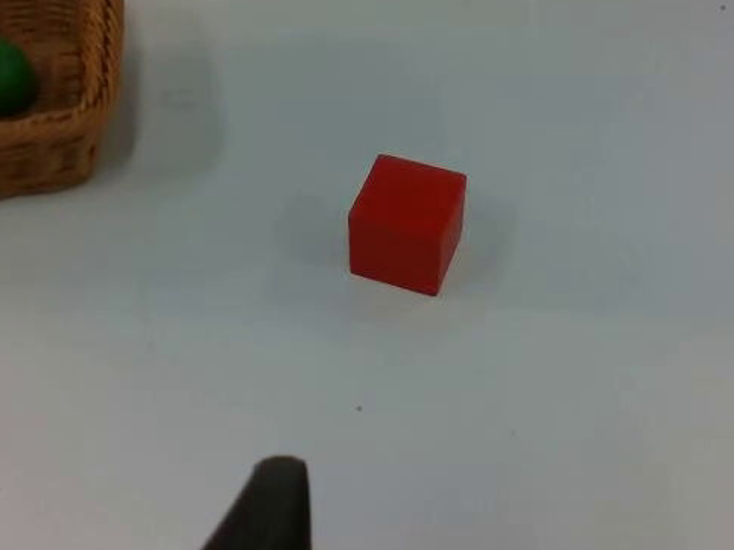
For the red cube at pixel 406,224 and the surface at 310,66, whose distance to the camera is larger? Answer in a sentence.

Comparing the surface at 310,66 and the red cube at pixel 406,224, the more distant object is the surface at 310,66.

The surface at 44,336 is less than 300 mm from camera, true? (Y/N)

N.

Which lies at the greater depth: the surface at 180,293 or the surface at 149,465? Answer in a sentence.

Between the surface at 180,293 and the surface at 149,465, the object deeper in the scene is the surface at 180,293.

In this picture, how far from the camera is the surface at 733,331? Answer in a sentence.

Judging by eye, the surface at 733,331 is 475 mm from the camera.

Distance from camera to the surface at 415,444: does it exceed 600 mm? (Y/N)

N.

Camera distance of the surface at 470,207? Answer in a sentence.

The surface at 470,207 lies at roughly 533 mm from the camera.

